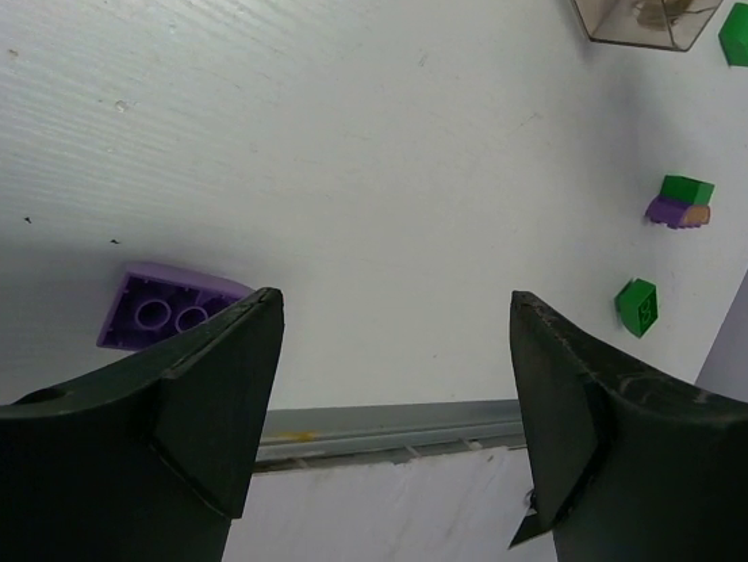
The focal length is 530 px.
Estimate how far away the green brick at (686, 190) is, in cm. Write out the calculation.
Actual size ≈ 4.3 cm
Opposite edges: (662, 184), (710, 196)
Size in pixels = √((710 − 662)² + (196 − 184)²) = 49 px
Distance = focal length × actual size / size in pixels = 530 × 4.3 / 49 = 46.5 cm
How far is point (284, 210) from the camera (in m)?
0.251
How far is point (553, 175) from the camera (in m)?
0.374
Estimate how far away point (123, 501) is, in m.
0.071
